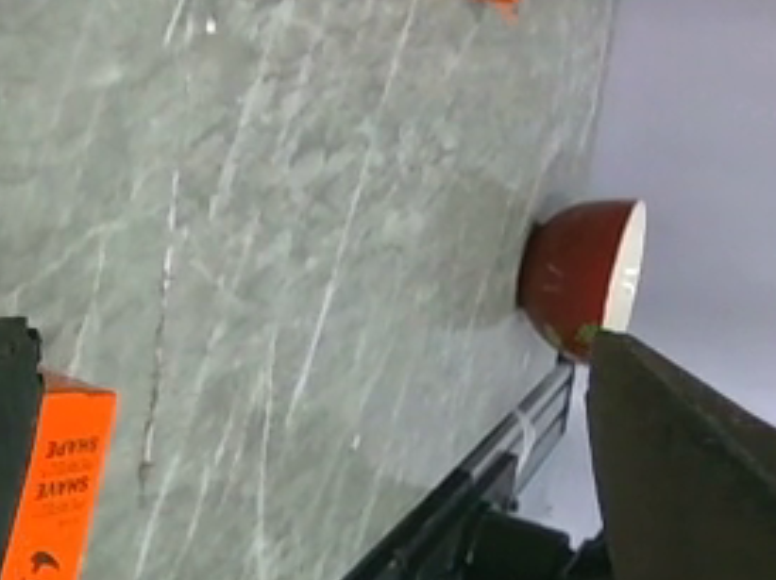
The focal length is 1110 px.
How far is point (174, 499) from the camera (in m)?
0.36
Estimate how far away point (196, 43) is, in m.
0.32
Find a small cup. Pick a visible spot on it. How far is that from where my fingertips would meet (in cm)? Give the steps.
Where the fingertips would meet: at (311, 351), depth ≈ 14.9 cm
Small cup: at (582, 275), depth ≈ 69.5 cm
Forward = object depth - fingertip depth = 69.5 - 14.9 = 54.6 cm
Right of the fingertips ≈ 14.7 cm
Down from the fingertips ≈ 1.8 cm
Distance = √(forward² + right² + down²) = √(54.6² + 14.7² + 1.8²) = 56.6 cm
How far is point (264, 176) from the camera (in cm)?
37.3
